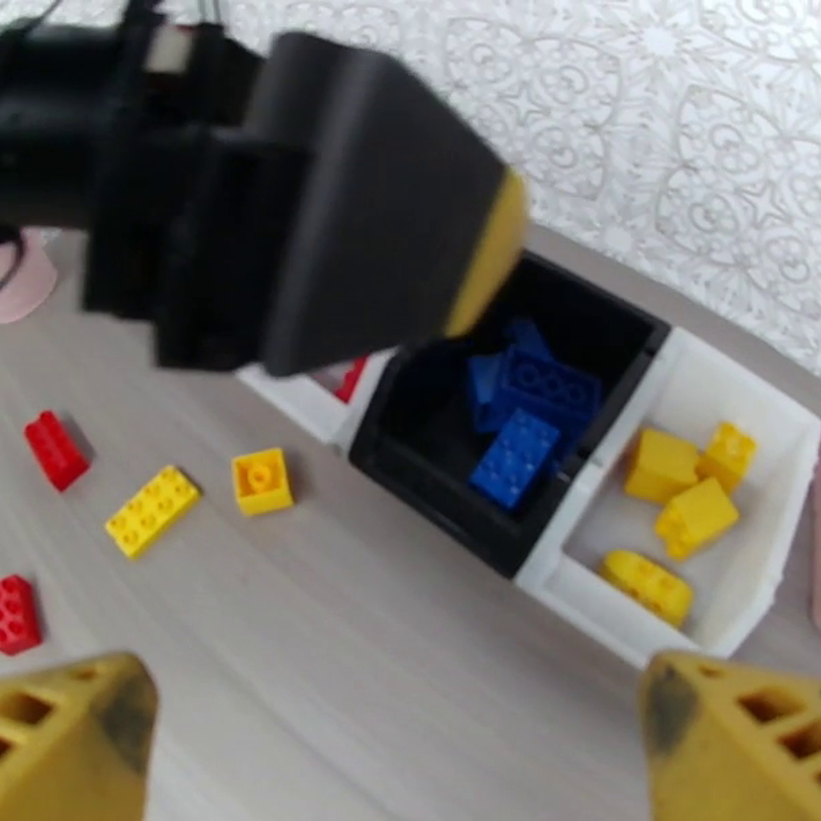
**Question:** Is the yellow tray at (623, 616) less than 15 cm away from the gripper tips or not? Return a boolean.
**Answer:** false

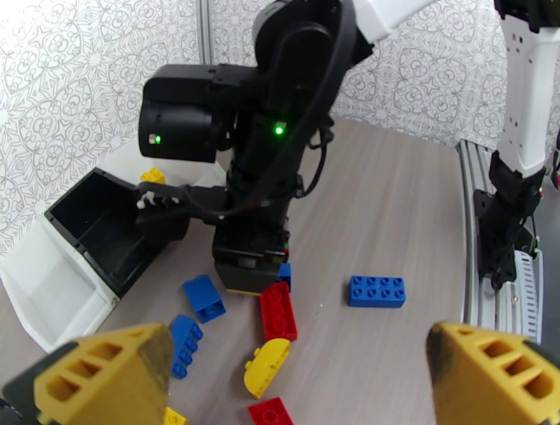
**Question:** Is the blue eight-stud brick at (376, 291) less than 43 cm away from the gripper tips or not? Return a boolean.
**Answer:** true

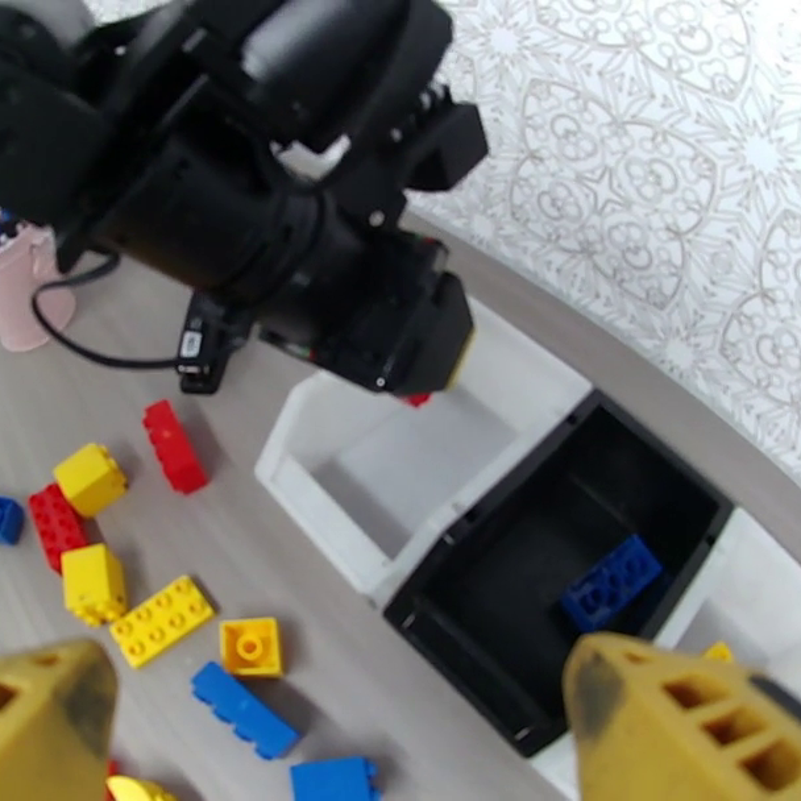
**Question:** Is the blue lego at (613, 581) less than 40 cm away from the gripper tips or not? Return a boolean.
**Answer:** true

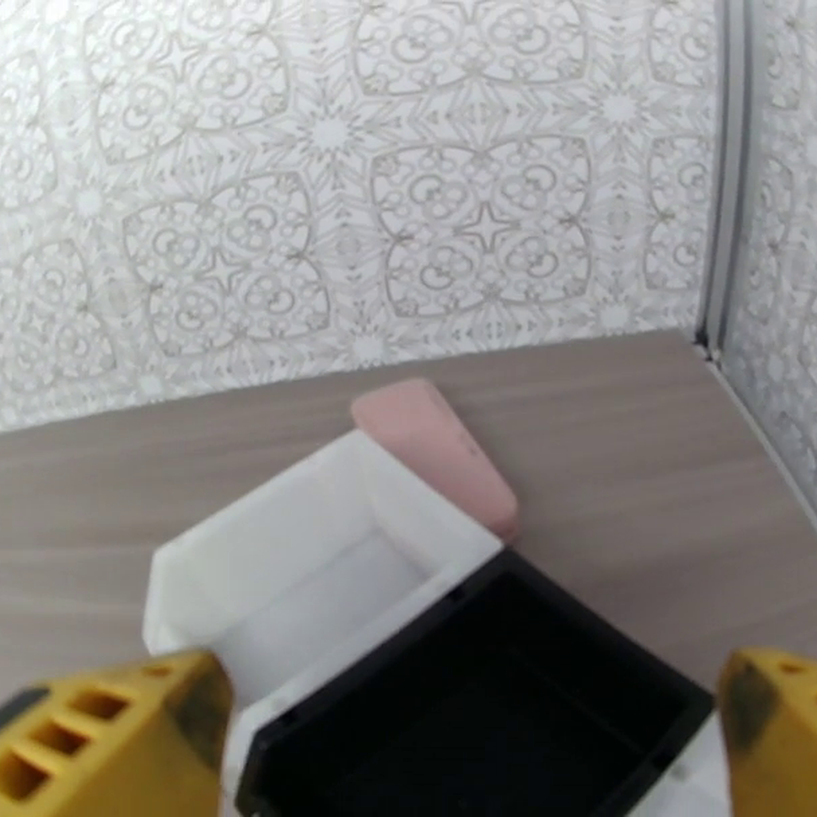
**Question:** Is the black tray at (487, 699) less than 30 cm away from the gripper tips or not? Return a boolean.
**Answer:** true

